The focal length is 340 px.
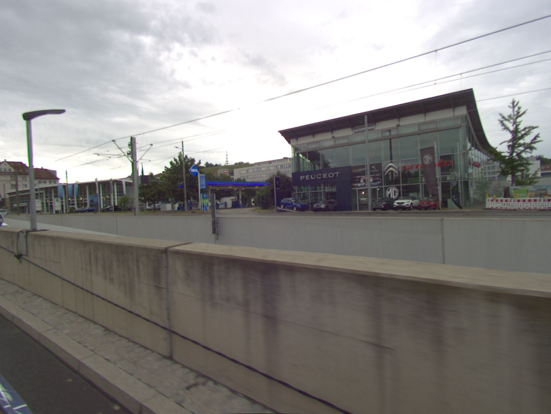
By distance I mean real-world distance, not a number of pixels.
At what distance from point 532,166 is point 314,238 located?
134 ft

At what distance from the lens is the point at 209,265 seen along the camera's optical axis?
55.9 feet

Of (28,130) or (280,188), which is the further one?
(280,188)

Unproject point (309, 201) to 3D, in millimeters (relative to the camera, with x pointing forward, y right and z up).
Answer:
(50685, 4934, 707)

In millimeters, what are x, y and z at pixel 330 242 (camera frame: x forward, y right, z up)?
(12693, 2007, -1279)

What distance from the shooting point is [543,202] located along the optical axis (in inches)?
1207

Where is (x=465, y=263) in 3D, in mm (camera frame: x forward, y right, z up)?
(9929, 5365, -1546)

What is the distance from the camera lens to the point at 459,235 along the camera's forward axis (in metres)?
10.0

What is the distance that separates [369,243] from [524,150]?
3984cm

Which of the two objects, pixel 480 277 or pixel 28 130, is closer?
pixel 28 130

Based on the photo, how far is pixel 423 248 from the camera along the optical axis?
35.0ft

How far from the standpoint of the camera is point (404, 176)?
1685 inches

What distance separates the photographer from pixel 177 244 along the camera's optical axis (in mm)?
18786

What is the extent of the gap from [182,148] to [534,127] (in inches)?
1939

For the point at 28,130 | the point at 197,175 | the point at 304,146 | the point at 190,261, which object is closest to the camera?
the point at 28,130

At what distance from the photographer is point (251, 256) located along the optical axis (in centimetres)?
1522

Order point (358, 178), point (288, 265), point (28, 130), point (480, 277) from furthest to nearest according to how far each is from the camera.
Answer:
1. point (358, 178)
2. point (288, 265)
3. point (480, 277)
4. point (28, 130)

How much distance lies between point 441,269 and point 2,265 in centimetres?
1100

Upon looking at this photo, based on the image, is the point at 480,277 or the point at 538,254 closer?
the point at 538,254

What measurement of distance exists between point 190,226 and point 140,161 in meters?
15.7

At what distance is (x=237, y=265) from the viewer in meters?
15.8

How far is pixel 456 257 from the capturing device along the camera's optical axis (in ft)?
33.0

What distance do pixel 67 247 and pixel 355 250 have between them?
26875 mm
